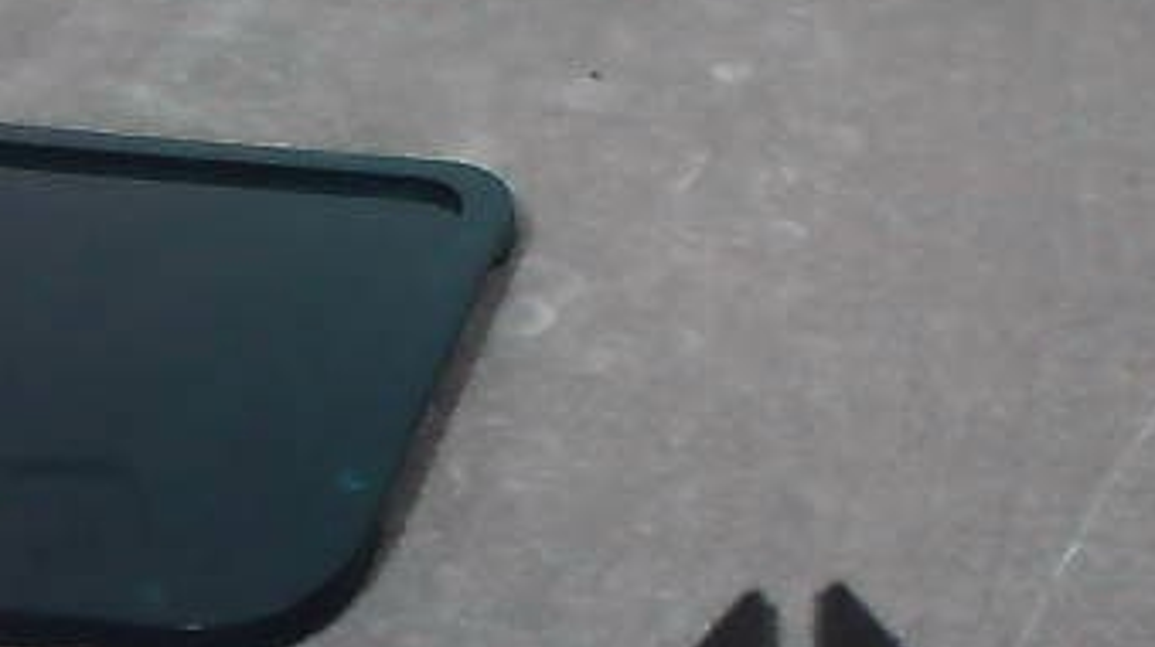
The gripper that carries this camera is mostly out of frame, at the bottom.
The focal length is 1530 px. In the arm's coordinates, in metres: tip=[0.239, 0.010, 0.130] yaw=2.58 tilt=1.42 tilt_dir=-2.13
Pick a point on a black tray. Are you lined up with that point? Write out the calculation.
Black tray: at (15, 396)
Where the gripper would land, going straight down: below the image
Gap right in the image ≈ -0.158 m
Gap up in the image ≈ 0.168 m
Image right, in the arm's axes = (cos(yaw), sin(yaw)) = (cos(2.58), sin(2.58)) = (-0.846, 0.533)
Image up, in the arm's axes = (-sin(yaw), cos(yaw)) = (-0.533, -0.846)
Move = gap right × image right + gap up × image up = -0.158 × (-0.846, 0.533) + 0.168 × (-0.533, -0.846) = (0.044, -0.226) m
New position = tip + move = (0.239, 0.010) + (0.044, -0.226) = (0.283, -0.216) m
Distance to move = √(0.044² + (-0.226)²) = 0.230 m
Lined up (within 0.02 m)? 0.230 ≥ 0.02, so no
